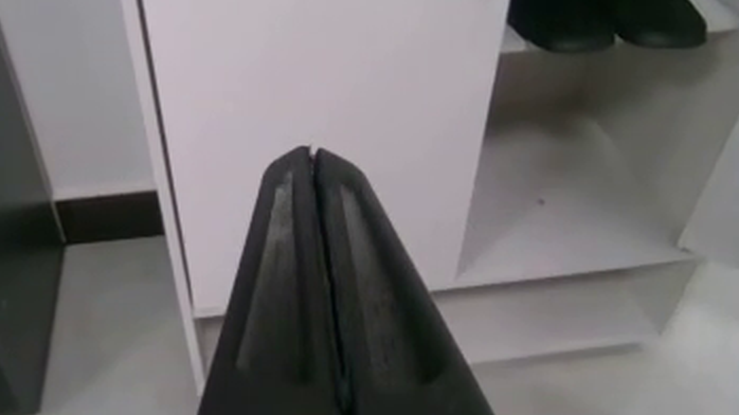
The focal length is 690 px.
[request] Give me the depth of the spot at pixel (636, 397). [inches] Return JSON.
[reply] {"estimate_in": 26.3}
[request] Determine whether the spot at pixel (32, 32) or the spot at pixel (123, 269) is closer to the camera. Return JSON.
[reply] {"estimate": "spot at pixel (32, 32)"}
[request] For the log: distance between the spot at pixel (246, 43) and the spot at pixel (123, 269) (inches)? Return JSON.
[reply] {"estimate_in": 16.5}
[request] How far is the spot at pixel (729, 47) from me, looking through this camera (inches)? Return JSON.
[reply] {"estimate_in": 21.6}
[request] What's the distance from my viewpoint to the spot at pixel (246, 43) (inches)? Return JSON.
[reply] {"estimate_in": 15.8}
